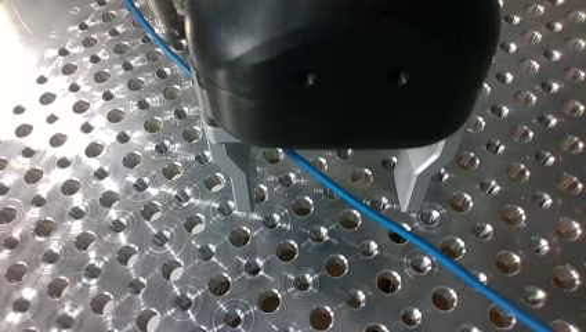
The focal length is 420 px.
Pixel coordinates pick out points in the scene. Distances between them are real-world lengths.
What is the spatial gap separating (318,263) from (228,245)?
1.43 inches

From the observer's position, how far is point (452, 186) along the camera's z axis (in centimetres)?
17.3

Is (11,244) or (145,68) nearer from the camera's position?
(11,244)

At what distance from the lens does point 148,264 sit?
0.543ft

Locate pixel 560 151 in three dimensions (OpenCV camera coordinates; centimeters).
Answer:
(11.0, -1.2, 17.7)

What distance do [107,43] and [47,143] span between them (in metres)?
0.065

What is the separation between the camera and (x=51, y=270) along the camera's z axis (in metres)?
0.167

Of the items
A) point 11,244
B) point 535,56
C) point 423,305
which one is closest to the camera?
point 423,305

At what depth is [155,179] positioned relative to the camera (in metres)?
0.184

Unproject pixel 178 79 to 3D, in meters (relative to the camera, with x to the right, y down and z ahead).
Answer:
(-0.059, -0.050, 0.210)

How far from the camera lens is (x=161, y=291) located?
16.0 cm

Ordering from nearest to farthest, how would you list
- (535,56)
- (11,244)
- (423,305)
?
(423,305)
(11,244)
(535,56)

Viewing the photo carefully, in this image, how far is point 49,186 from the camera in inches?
7.31

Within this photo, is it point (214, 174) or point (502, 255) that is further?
point (214, 174)

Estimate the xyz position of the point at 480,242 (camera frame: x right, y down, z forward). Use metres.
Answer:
(0.070, 0.024, 0.161)

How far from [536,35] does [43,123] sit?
0.803 ft

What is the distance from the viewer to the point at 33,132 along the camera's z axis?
0.201 m

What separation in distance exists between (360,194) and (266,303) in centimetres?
5.7

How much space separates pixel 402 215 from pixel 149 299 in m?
0.103

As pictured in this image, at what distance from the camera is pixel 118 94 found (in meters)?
0.208

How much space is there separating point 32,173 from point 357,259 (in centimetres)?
14.9

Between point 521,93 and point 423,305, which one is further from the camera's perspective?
point 521,93

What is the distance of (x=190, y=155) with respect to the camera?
0.188 meters
